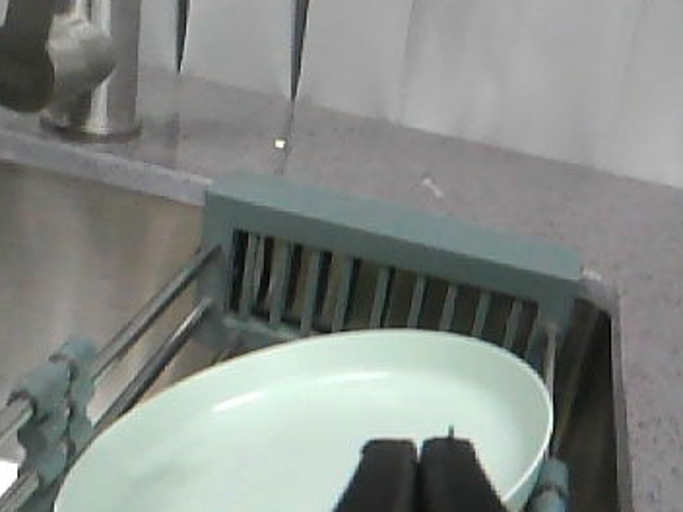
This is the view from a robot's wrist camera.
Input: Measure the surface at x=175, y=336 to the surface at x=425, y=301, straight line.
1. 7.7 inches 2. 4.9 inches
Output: 2
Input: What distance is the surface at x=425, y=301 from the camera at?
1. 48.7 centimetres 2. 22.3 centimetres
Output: 1
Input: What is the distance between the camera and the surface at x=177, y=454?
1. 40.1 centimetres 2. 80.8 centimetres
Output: 1
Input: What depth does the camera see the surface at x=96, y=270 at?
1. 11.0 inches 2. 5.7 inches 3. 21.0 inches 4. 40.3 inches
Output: 3
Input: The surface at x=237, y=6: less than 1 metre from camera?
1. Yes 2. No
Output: 1
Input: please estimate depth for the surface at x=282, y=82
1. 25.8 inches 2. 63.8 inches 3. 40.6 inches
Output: 1
